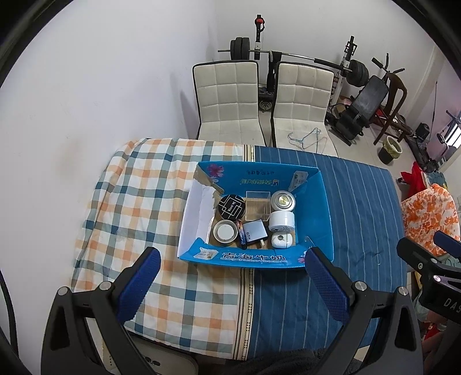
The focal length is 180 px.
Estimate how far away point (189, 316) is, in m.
0.36
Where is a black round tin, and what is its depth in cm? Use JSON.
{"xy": [231, 206], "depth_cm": 46.6}
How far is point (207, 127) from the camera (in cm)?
109.3
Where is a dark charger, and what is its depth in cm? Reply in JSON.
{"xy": [253, 231], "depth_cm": 43.4}
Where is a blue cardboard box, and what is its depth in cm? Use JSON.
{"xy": [320, 202], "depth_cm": 39.4}
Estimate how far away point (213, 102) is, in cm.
100.4
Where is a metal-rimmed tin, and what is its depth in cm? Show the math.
Position in the image: (225, 233)
Endpoints: (217, 223), (234, 240)
Apparent span = sqrt((234 - 217)**2 + (240 - 223)**2) = 24 px
Physical span ~ 6.2 cm
Depth = focal length * physical span / apparent span = 180 * 6.2 / 24 = 46.5 cm
